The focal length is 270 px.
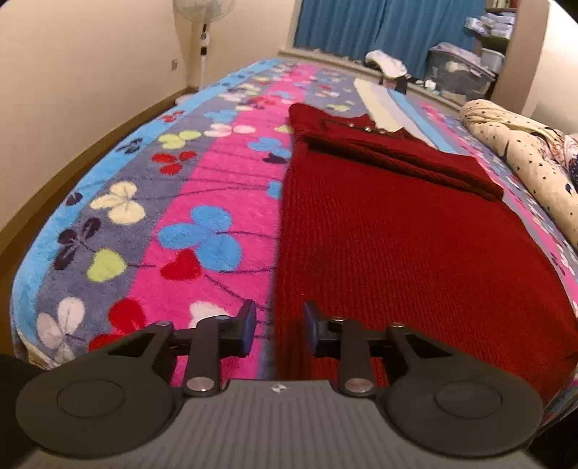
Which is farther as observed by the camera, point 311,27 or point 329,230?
point 311,27

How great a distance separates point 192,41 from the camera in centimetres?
156.9

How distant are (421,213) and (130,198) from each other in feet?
1.144

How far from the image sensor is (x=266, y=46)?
5.578 feet

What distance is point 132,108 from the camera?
137.7cm

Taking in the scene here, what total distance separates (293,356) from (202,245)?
0.122 m

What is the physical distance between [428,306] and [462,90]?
2.516m

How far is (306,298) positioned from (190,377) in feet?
0.461

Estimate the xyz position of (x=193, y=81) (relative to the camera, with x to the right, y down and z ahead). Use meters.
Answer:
(-0.731, -1.328, 1.863)

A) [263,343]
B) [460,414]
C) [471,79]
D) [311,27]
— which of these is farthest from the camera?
[311,27]

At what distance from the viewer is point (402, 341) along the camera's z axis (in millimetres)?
80

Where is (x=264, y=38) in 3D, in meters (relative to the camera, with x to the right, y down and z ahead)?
(-0.133, -1.572, 1.653)

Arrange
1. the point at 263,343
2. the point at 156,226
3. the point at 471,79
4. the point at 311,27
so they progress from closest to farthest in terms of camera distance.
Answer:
the point at 263,343
the point at 156,226
the point at 471,79
the point at 311,27

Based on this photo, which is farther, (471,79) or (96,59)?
(471,79)

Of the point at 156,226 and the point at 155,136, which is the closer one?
the point at 156,226

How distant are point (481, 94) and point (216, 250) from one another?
2695 mm

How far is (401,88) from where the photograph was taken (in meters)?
1.741

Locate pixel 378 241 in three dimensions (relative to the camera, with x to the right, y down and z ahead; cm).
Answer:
(9.6, 0.0, 25.8)

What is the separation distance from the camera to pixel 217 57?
1.726 metres

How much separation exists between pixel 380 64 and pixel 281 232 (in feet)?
7.130

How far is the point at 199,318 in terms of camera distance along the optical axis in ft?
0.592

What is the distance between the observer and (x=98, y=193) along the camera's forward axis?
24.6 centimetres

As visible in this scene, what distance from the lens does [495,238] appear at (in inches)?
12.64
